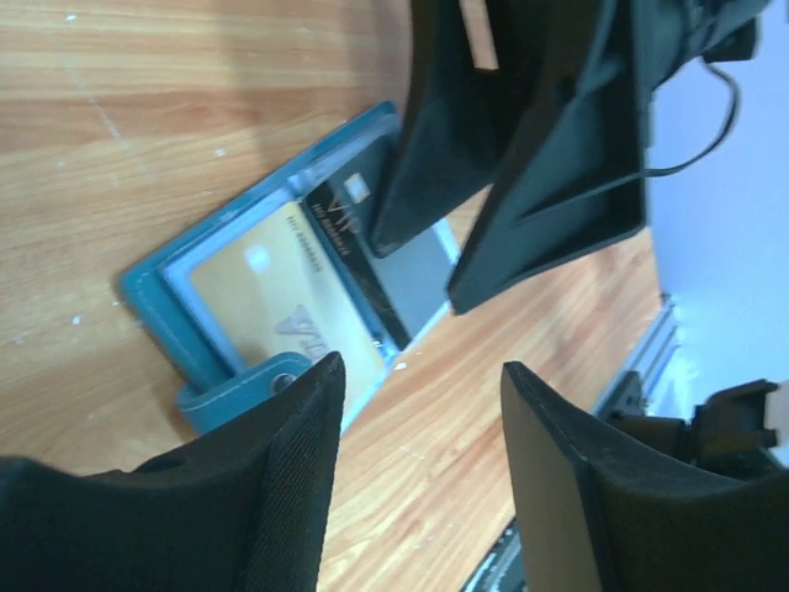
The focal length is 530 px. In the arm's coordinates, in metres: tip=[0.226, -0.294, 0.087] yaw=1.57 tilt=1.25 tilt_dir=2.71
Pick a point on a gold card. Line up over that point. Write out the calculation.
Gold card: at (264, 289)
Spot straight below the gripper: (270, 369)
Gap right in the picture: about -0.006 m
Gap up in the picture: about 0.028 m
Picture right, in the arm's axes = (cos(yaw), sin(yaw)) = (cos(1.57), sin(1.57)) = (0.001, 1.000)
Picture up, in the arm's axes = (-sin(yaw), cos(yaw)) = (-1.000, 0.001)
Move = gap right * picture right + gap up * picture up = -0.006 * (0.001, 1.000) + 0.028 * (-1.000, 0.001) = (-0.028, -0.006) m
Goal = tip + move = (0.226, -0.294) + (-0.028, -0.006) = (0.198, -0.300) m
Distance to move = sqrt((-0.028)^2 + (-0.006)^2) = 0.029 m
Already lined up (within 0.02 m)? 0.029 >= 0.02, so no
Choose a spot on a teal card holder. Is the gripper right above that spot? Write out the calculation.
Teal card holder: at (147, 302)
Spot straight below the gripper: (270, 369)
Gap right in the picture: about -0.044 m
Gap up in the picture: about 0.018 m
Picture right, in the arm's axes = (cos(yaw), sin(yaw)) = (cos(1.57), sin(1.57)) = (0.001, 1.000)
Picture up, in the arm's axes = (-sin(yaw), cos(yaw)) = (-1.000, 0.001)
Move = gap right * picture right + gap up * picture up = -0.044 * (0.001, 1.000) + 0.018 * (-1.000, 0.001) = (-0.018, -0.044) m
Goal = tip + move = (0.226, -0.294) + (-0.018, -0.044) = (0.208, -0.338) m
Distance to move = sqrt((-0.018)^2 + (-0.044)^2) = 0.048 m
Lined up (within 0.02 m)? 0.048 >= 0.02, so no
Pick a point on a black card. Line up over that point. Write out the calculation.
Black card: at (351, 234)
Spot straight below the gripper: (270, 369)
Gap right in the picture: about 0.033 m
Gap up in the picture: about 0.058 m
Picture right, in the arm's axes = (cos(yaw), sin(yaw)) = (cos(1.57), sin(1.57)) = (0.001, 1.000)
Picture up, in the arm's axes = (-sin(yaw), cos(yaw)) = (-1.000, 0.001)
Move = gap right * picture right + gap up * picture up = 0.033 * (0.001, 1.000) + 0.058 * (-1.000, 0.001) = (-0.058, 0.033) m
Goal = tip + move = (0.226, -0.294) + (-0.058, 0.033) = (0.168, -0.261) m
Distance to move = sqrt((-0.058)^2 + 0.033^2) = 0.067 m
Already lined up (within 0.02 m)? 0.067 >= 0.02, so no
